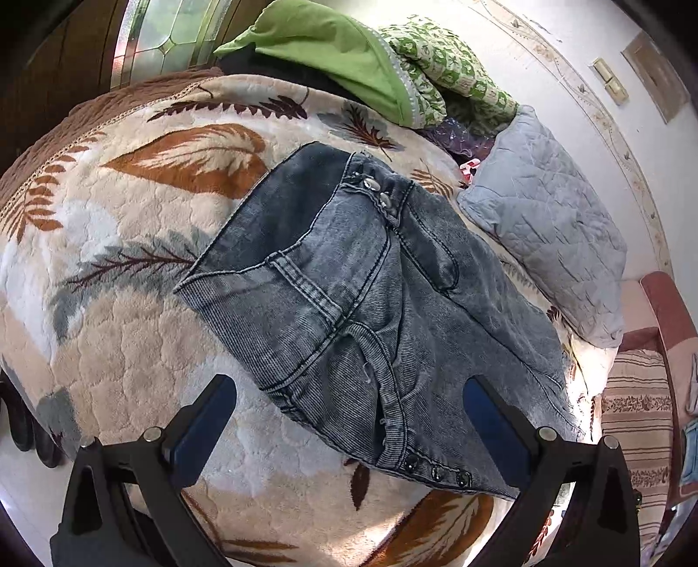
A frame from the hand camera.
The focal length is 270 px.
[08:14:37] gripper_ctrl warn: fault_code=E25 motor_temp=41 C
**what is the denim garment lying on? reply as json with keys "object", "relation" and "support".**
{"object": "denim garment", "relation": "on", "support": "leaf-patterned bedspread"}

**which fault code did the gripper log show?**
the log showed fault code E25.

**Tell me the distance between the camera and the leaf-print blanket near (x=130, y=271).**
128 mm.

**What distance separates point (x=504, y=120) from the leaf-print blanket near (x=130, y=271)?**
767 mm.

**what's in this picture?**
a wide-angle view from above a gripper shows a piece of faded denim clothing with buttons lying on a bed, with a pillow and some bunched-up fabric behind it.

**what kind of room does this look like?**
a bedroom

